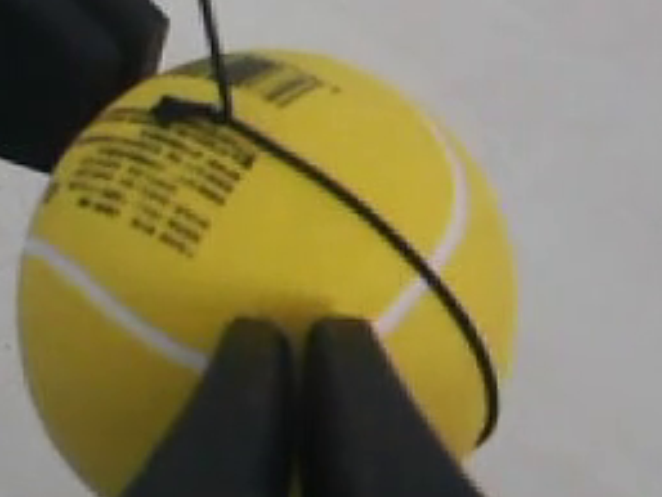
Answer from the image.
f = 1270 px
How far into the scene is the ball near (266, 209), counting from the camera? Reply in plain English.
Answer:
The camera sees the ball near (266, 209) at a depth of 11.9 centimeters.
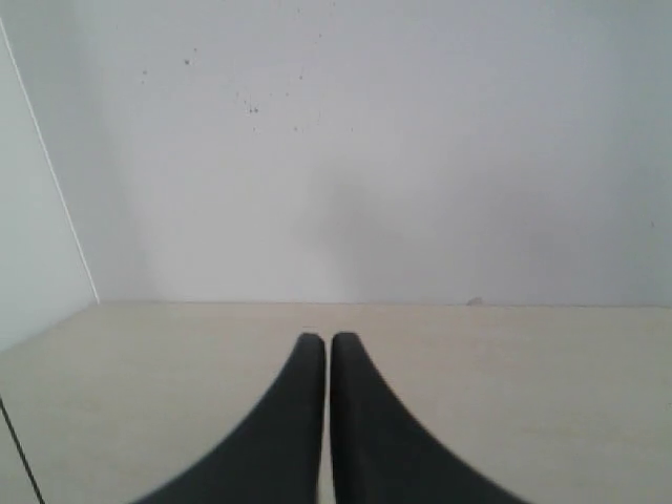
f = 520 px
How far into the scene is the white side panel near (33, 210), counting from the camera? Reply in plain English.
Answer:
The camera sees the white side panel near (33, 210) at a depth of 96.2 centimeters.
